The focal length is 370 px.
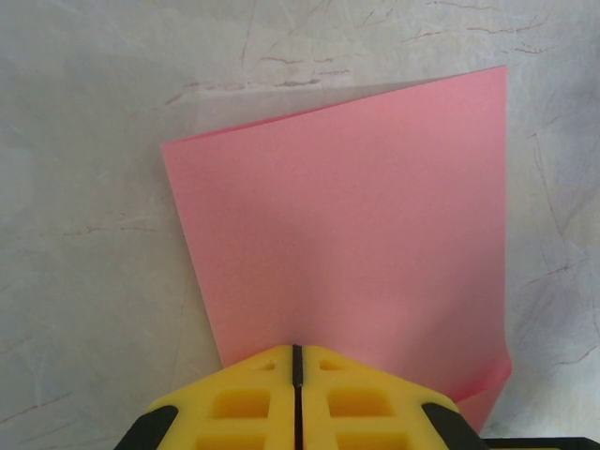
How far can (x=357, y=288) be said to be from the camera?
3.80 inches

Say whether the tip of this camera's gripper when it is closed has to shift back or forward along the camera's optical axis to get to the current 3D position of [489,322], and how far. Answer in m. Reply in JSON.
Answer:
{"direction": "forward", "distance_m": 0.033}

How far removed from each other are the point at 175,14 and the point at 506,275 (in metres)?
0.12

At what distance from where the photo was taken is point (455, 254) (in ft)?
0.36

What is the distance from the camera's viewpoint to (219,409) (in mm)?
69

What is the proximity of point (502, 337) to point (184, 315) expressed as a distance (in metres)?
0.11

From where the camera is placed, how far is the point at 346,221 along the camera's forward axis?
0.09 m

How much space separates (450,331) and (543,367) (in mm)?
64

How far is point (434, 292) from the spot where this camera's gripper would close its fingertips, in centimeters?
4.7

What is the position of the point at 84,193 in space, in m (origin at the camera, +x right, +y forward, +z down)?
(-0.038, 0.066, -0.006)

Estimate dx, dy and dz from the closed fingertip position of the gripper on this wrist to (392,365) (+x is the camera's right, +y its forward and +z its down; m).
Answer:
(0.028, 0.017, 0.006)

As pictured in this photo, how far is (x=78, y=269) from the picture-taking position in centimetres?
6.8

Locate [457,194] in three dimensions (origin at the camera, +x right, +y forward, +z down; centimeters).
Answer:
(4.6, 10.4, -0.9)

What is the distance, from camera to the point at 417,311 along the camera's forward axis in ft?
0.36

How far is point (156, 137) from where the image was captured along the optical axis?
2.69 inches

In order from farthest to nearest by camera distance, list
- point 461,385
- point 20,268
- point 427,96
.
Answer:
1. point 461,385
2. point 427,96
3. point 20,268

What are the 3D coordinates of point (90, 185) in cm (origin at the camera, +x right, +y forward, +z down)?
(-3.7, 6.6, -0.7)

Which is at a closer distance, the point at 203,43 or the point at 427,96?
the point at 203,43

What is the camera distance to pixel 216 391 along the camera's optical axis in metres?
0.07

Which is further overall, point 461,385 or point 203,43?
point 461,385

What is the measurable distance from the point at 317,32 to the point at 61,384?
88 millimetres

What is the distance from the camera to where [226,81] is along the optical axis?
71mm

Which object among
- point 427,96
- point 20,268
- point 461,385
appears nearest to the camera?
point 20,268

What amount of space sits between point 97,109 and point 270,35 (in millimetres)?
36

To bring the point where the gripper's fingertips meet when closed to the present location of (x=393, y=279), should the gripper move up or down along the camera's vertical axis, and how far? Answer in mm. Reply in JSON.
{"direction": "up", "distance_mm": 20}

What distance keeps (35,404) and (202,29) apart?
0.257 feet

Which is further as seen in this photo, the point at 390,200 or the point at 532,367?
the point at 532,367
